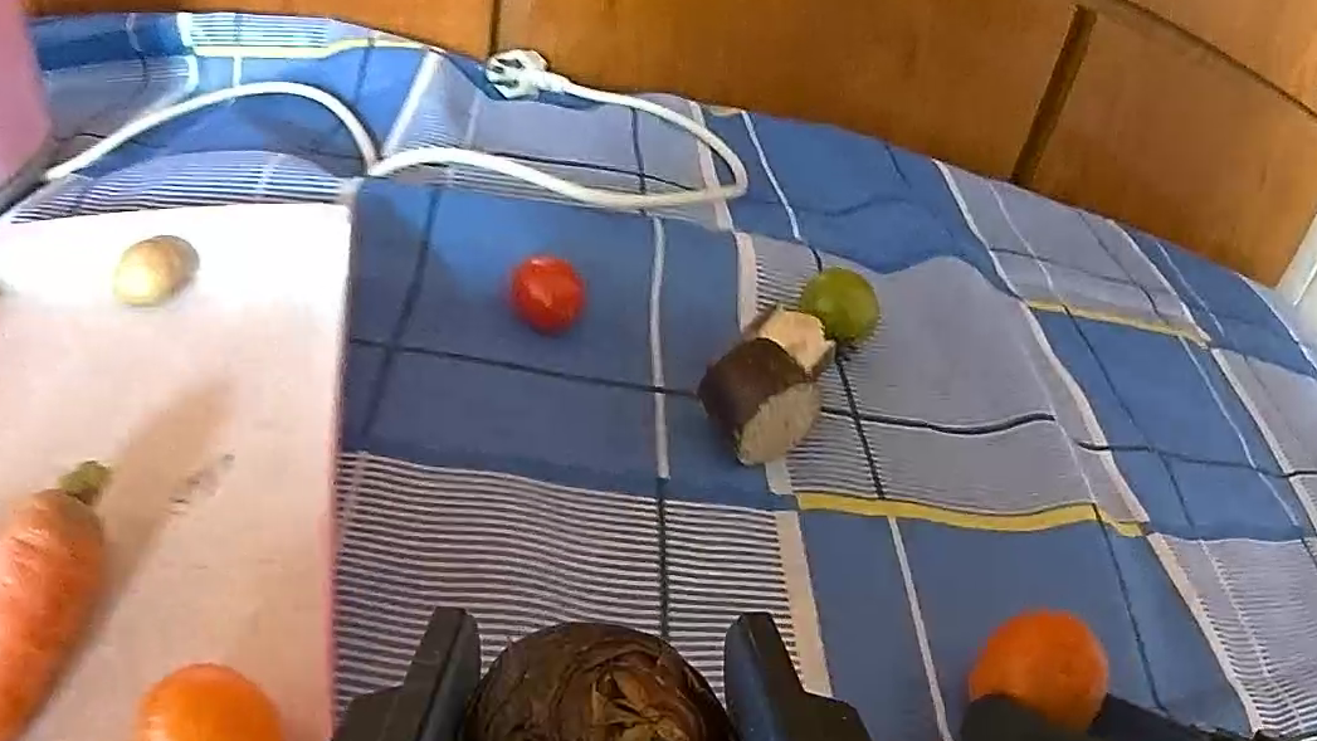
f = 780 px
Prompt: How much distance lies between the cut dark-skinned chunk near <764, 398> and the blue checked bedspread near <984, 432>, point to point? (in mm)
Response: roughly 110 mm

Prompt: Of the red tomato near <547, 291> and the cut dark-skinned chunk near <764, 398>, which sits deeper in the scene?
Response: the red tomato

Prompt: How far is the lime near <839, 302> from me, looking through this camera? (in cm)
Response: roughly 29.7 cm

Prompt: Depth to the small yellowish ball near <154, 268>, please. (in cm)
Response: roughly 25.2 cm

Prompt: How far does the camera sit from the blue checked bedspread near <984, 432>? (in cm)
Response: roughly 28.2 cm

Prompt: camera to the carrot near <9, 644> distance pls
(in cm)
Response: roughly 13.8 cm

